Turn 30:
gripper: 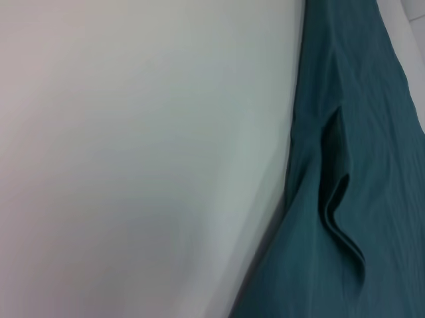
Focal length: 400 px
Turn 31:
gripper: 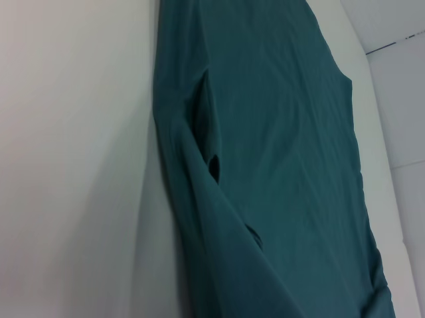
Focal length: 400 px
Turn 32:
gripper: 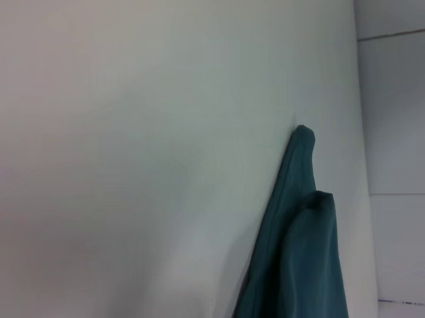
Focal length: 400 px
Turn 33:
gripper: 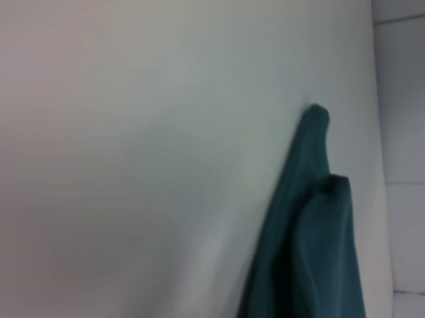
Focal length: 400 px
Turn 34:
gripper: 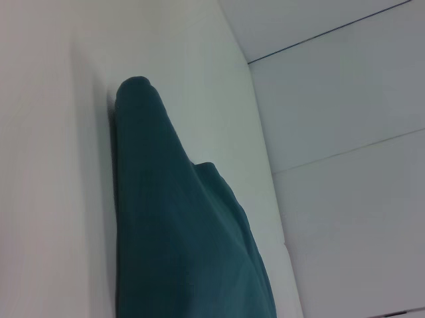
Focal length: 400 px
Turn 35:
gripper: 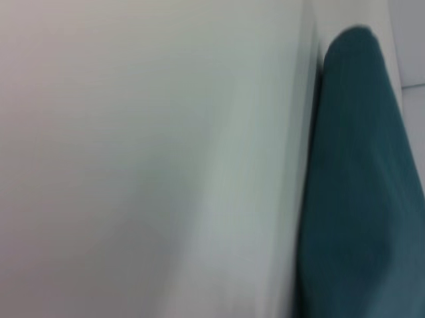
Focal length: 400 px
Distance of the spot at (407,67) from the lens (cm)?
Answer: 108.6 centimetres
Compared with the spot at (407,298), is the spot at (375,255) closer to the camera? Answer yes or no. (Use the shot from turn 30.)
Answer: Yes
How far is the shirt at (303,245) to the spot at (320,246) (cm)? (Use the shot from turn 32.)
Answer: 1.4 centimetres
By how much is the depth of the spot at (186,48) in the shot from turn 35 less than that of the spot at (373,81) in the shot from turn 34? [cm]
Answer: 86.6 centimetres
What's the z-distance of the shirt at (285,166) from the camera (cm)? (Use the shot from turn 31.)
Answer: 41.0 centimetres
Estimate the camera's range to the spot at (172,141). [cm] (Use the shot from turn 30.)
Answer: 18.5 centimetres
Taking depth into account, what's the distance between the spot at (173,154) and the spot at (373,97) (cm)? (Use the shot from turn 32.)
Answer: 83.2 centimetres
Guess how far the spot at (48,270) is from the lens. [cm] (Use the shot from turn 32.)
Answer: 10.6 centimetres
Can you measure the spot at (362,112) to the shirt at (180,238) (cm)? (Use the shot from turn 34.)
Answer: 84.2 centimetres
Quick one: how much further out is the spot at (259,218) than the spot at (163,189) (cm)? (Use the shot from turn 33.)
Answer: 8.5 centimetres
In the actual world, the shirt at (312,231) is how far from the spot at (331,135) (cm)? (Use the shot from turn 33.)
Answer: 19.8 centimetres
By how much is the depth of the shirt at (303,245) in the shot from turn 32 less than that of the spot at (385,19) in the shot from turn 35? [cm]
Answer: 59.0 centimetres
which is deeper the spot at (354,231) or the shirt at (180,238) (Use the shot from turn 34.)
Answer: The spot at (354,231)
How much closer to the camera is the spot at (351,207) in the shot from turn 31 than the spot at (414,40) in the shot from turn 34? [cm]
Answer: 44.0 centimetres
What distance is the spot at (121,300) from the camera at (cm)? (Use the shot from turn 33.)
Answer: 11.9 centimetres
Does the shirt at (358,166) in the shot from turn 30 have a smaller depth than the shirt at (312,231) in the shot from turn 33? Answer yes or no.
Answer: No
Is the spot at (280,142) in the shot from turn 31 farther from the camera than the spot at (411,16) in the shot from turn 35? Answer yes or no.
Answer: No
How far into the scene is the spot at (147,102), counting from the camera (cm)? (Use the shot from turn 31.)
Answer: 24.9 centimetres
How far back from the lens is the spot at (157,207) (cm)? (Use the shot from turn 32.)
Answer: 15.3 centimetres
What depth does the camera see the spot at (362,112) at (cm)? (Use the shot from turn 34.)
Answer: 99.6 centimetres
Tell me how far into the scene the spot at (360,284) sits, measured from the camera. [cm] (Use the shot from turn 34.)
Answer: 83.4 centimetres
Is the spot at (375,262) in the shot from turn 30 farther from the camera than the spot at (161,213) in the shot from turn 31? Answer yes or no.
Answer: Yes
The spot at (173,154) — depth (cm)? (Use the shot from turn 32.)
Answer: 16.6 centimetres
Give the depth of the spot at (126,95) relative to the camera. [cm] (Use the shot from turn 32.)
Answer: 13.9 centimetres
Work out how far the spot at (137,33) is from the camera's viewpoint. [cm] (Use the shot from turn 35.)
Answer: 12.5 centimetres
